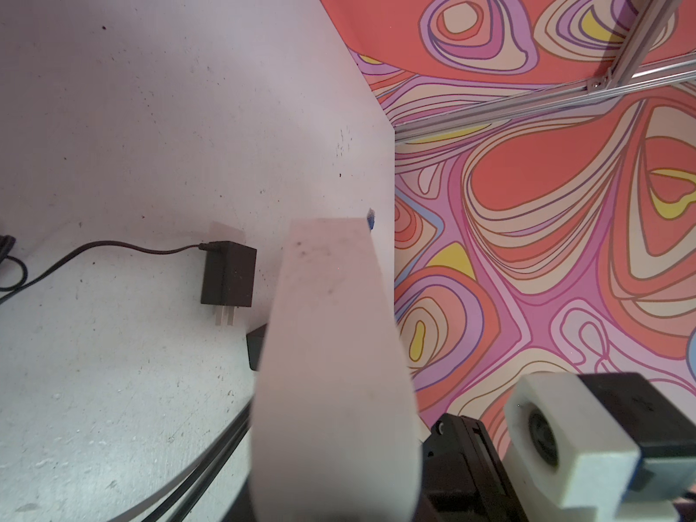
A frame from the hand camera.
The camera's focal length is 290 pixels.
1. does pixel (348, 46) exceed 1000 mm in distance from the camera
nope
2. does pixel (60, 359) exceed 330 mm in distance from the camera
nope
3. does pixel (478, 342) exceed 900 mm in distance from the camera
nope
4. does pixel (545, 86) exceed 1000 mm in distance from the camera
nope
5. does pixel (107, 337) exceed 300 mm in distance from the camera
nope
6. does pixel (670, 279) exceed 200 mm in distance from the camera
yep
